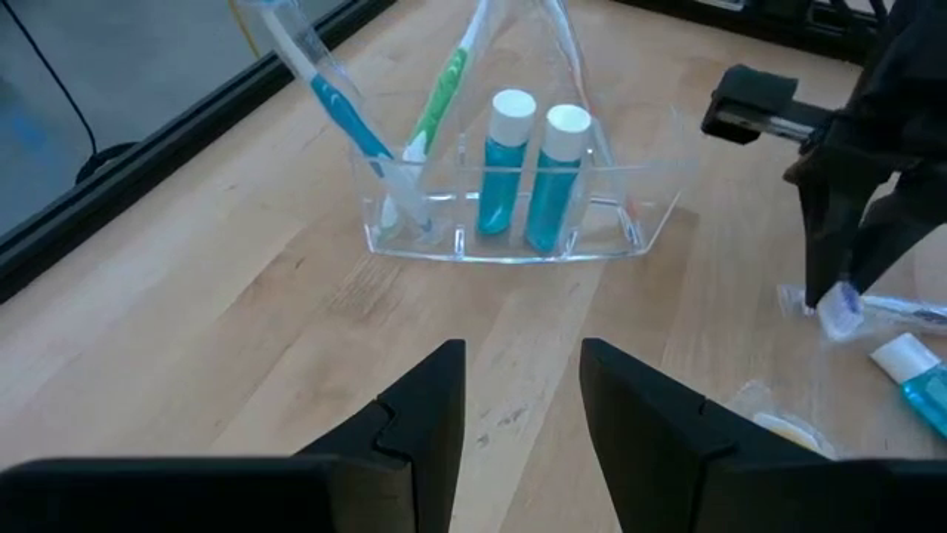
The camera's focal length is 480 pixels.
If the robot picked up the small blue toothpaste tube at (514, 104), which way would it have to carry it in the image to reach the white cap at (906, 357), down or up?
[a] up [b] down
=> b
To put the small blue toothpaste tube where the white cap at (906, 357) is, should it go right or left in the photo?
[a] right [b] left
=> a
